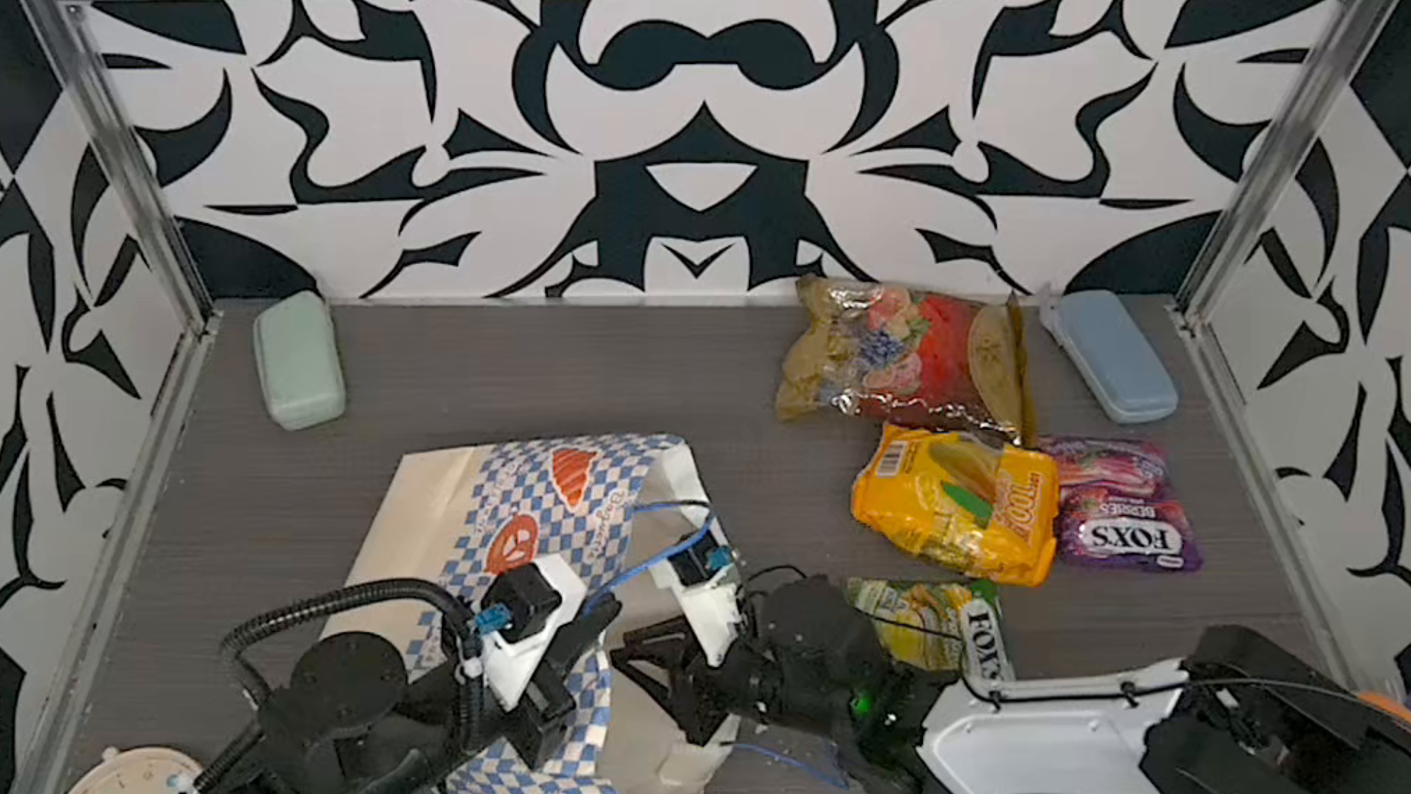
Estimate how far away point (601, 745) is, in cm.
65.1
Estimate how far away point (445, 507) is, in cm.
85.9
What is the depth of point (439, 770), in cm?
59.5
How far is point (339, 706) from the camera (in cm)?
51.8
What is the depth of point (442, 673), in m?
0.614
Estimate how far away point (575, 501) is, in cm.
76.9
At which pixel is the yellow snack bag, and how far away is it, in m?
(989, 505), 0.989 m
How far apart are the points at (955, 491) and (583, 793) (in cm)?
50.4
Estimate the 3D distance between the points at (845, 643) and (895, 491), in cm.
37.5
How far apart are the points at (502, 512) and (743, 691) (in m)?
0.226
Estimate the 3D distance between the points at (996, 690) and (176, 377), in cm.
100.2
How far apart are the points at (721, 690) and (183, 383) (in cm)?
80.2
